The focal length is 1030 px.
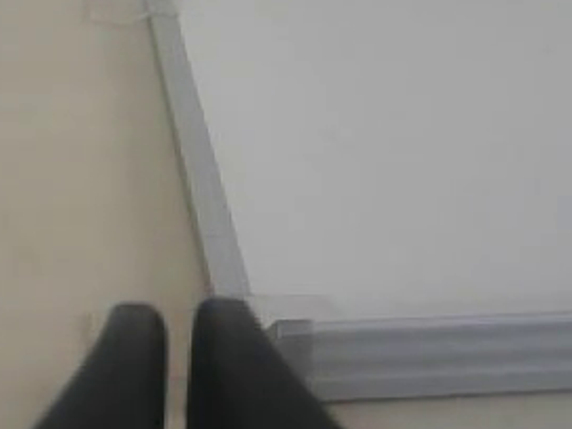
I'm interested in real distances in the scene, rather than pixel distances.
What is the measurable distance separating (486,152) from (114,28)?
0.204 meters

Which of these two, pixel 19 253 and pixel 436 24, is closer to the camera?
pixel 19 253

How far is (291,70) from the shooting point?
0.520 metres

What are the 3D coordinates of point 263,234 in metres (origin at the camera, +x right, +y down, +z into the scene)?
(-0.009, 0.008, 0.416)

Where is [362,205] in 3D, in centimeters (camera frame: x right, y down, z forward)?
(3.2, -0.4, 44.0)

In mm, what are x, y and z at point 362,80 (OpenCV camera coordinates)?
(38, -67, 520)

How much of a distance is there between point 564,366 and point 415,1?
28.0 cm

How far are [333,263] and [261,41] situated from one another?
0.582ft

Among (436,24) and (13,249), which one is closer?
(13,249)

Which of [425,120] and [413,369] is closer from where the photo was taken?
[413,369]

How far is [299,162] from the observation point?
1.506 ft

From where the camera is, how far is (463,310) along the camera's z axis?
1.299ft

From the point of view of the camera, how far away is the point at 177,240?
0.410 meters

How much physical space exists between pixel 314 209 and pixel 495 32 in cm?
20.1

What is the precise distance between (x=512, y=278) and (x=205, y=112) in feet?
0.524

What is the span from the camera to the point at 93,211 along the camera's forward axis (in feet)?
1.371

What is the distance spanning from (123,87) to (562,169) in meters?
0.206

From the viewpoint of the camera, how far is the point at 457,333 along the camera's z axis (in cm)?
37.3

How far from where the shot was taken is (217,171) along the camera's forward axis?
0.445 m

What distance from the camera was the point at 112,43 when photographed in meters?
0.529

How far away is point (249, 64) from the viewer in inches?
20.51
